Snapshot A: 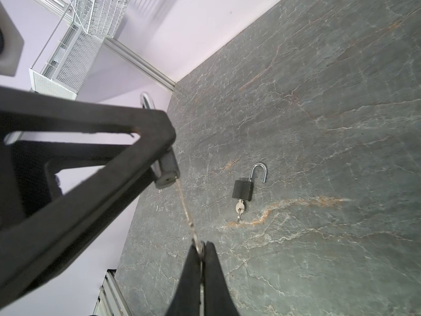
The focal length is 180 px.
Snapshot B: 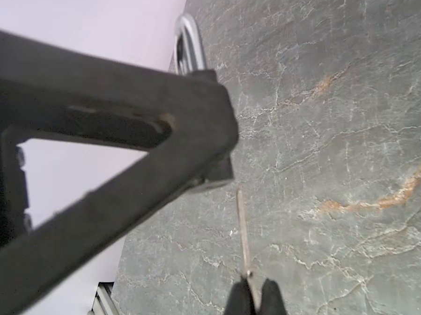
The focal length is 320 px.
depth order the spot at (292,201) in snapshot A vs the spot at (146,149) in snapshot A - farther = spot at (292,201) in snapshot A
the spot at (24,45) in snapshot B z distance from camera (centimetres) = 6.6
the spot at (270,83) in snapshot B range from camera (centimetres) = 33.4
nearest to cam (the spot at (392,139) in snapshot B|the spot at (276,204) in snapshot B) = spot at (392,139) in snapshot B
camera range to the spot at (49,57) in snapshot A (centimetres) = 51.6
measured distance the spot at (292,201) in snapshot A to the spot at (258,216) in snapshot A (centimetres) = 5.2
